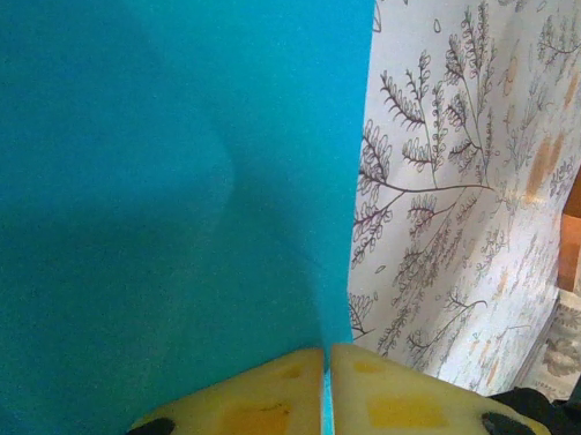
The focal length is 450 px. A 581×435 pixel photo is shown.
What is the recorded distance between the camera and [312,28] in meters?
0.064

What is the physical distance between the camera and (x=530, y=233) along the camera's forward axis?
27.9cm

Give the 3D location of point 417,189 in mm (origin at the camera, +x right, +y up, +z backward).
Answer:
(34, 7, -119)

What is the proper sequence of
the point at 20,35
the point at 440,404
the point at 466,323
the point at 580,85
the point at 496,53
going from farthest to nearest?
the point at 580,85
the point at 466,323
the point at 496,53
the point at 440,404
the point at 20,35

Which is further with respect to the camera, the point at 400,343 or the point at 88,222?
the point at 400,343

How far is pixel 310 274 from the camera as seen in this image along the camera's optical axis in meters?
0.083

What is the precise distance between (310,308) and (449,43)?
0.074m

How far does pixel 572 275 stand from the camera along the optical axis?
47.7 centimetres

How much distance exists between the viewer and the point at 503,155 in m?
0.175

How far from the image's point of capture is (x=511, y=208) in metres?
0.214

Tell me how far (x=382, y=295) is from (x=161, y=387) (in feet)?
0.236

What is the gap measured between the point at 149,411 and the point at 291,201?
0.037 metres

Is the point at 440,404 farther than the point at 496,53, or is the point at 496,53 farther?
the point at 496,53

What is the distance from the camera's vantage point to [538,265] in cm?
35.2

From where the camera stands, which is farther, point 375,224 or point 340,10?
point 375,224

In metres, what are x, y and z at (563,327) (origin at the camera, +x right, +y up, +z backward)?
(0.400, -0.161, -0.637)

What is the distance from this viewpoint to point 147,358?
6.3 cm

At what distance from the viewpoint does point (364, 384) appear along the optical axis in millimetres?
73

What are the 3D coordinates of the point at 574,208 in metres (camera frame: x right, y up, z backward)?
(0.243, 0.008, -0.369)

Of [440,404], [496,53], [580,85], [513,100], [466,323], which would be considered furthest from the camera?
[580,85]

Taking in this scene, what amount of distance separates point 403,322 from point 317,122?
0.092 m

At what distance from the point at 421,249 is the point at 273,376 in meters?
0.074

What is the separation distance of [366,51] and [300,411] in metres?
0.058
